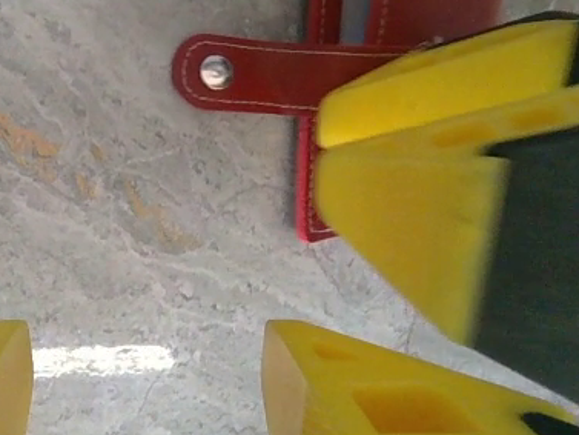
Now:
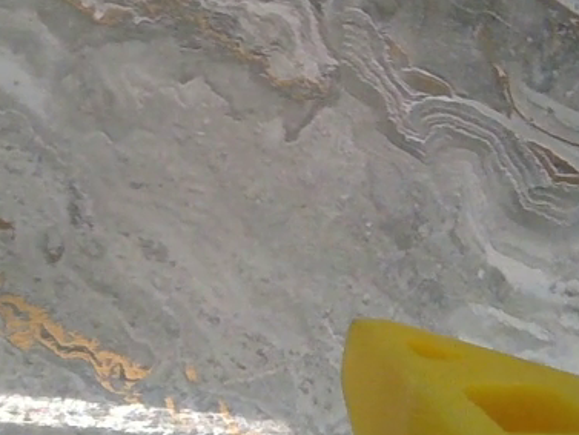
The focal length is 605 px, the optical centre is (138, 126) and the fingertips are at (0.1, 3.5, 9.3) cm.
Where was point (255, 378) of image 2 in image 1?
[155, 158]
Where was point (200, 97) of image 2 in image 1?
out of view
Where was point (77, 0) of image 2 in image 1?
out of view
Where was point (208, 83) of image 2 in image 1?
out of view
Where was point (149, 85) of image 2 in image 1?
out of view
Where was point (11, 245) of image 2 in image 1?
out of view
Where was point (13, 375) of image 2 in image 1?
out of view
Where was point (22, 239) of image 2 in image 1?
out of view
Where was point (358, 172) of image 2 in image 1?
out of view
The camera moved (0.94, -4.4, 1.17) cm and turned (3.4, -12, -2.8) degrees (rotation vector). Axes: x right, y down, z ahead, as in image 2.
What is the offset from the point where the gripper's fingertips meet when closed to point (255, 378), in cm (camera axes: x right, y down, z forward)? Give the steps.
In image 1: (155, 158)
Lens distortion: small
With the camera's turn undone = (155, 158) rotated by (-3.4, 12, 2.8) degrees = (282, 200)
Disparity in y = 200 - 378 = -178 px
Pixels from centre = 200 - 126 = 74 px
Depth = (focal length * move down - pixels from centre * move ahead) / disparity = (605 * (-4.4) - 74 * 1.17) / (-178) = (-2662 - 86.58) / (-178) = -2748.58 / (-178) = 15.4 cm
Right of the camera = (x - centre x) * depth / focal length = (255 - 138) * 15.4 / 605 = 3.0 cm
Down from the camera = (y - centre y) * depth / focal length = (378 - 126) * 15.4 / 605 = 6.4 cm
From the fingertips = (right, down, depth) - fingertips = (3.0, 6.4, 15.4) - (0.1, 3.5, 9.3) = (2.9, 2.9, 6.1) cm
Between the fingers? no
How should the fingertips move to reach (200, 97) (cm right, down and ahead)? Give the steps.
In image 1: out of view, so can't triangulate
Depth by eye ~ 14.2 cm
Right of the camera = (x - centre x) * depth / focal length = (200 - 138) * 14.2 / 605 = 1.5 cm
Down from the camera = (y - centre y) * depth / focal length = (97 - 126) * 14.2 / 605 = -0.7 cm
From the fingertips = (right, down, depth) - fingertips = (1.5, -0.7, 14.2) - (0.1, 3.5, 9.3) = (1.4, -4.2, 4.9) cm
Between the fingers? no
